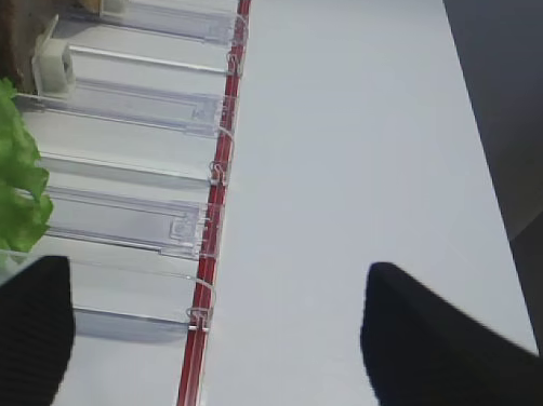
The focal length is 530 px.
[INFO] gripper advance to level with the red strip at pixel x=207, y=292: 6in
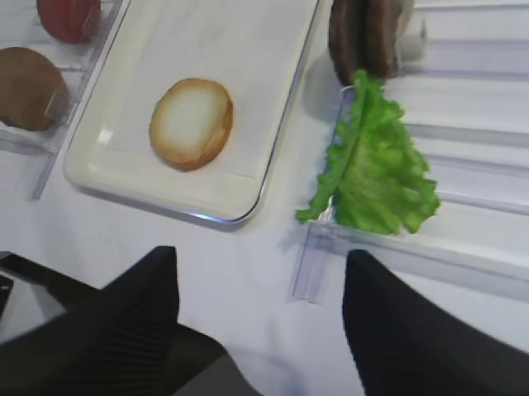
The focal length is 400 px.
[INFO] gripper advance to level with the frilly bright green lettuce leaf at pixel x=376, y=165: 5in
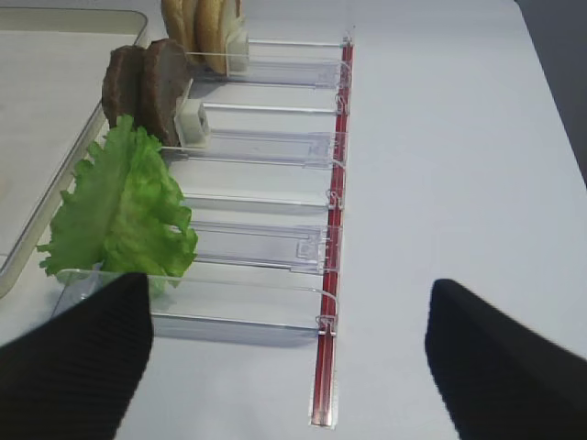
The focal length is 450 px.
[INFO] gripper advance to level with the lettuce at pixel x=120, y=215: 6in
